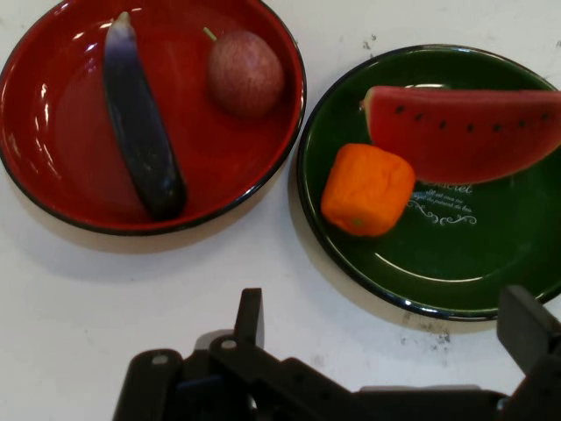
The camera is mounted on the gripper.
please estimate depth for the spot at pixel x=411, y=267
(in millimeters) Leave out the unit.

393

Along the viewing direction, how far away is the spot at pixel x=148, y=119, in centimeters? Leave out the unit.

40

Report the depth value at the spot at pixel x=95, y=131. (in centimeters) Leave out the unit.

44

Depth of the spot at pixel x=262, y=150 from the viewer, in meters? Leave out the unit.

0.43

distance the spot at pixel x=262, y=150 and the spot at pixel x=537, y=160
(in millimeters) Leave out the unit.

207

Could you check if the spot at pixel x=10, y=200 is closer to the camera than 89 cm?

yes

